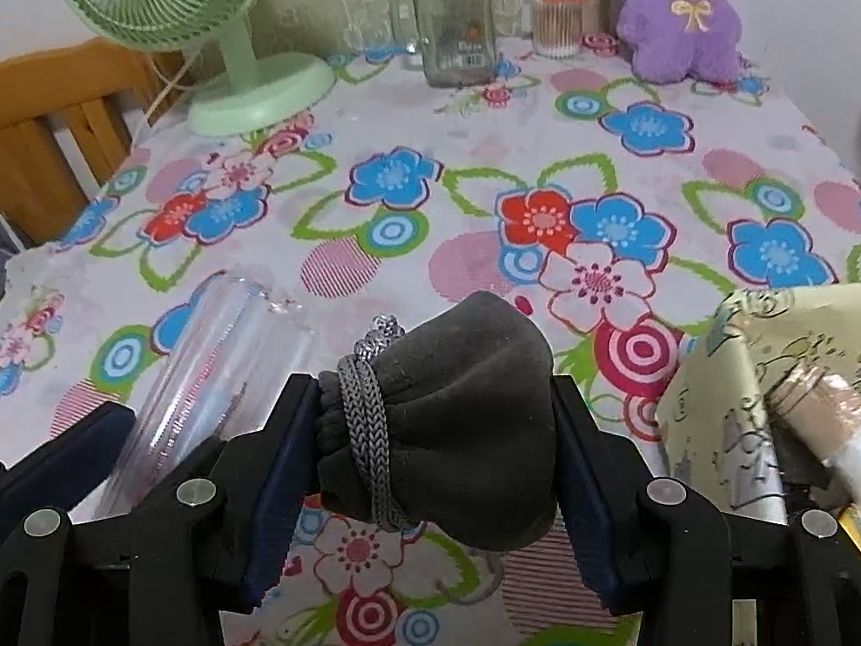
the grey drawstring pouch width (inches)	2
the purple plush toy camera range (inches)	17
